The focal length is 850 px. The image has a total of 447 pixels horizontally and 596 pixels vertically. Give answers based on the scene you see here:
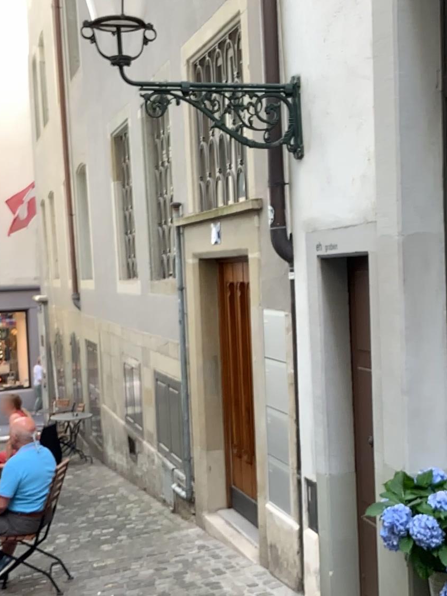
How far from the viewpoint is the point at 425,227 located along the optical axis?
12.0ft

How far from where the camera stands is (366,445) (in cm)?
451

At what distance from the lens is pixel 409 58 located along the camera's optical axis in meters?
3.61

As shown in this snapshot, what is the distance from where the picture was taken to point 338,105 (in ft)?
13.6

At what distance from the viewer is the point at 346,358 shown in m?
4.56

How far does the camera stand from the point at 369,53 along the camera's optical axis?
3.73 metres

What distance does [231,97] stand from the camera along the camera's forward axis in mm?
4604

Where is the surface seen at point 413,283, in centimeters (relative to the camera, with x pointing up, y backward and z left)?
(6, -363, -82)

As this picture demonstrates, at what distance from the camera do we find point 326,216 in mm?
4352

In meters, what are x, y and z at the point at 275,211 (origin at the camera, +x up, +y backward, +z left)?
(0.50, -4.91, -0.30)

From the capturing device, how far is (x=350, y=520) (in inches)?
180
